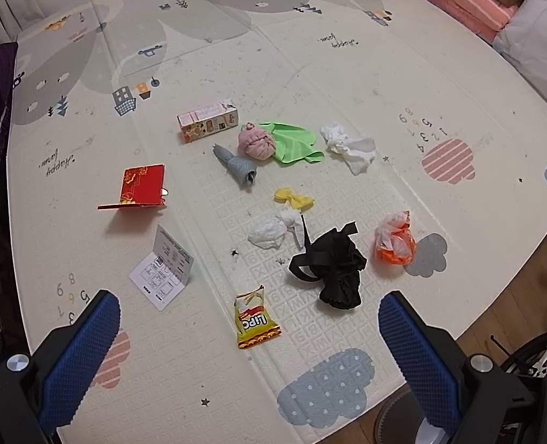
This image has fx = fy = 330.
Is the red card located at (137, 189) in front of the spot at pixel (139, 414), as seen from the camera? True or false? False.
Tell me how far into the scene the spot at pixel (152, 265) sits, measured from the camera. Around 533 millimeters.
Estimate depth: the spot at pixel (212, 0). Around 947 millimeters.
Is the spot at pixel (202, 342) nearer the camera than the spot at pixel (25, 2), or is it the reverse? The spot at pixel (202, 342).
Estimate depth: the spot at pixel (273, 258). Around 549 millimeters.
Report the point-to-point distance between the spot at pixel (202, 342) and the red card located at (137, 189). Around 308 millimeters.
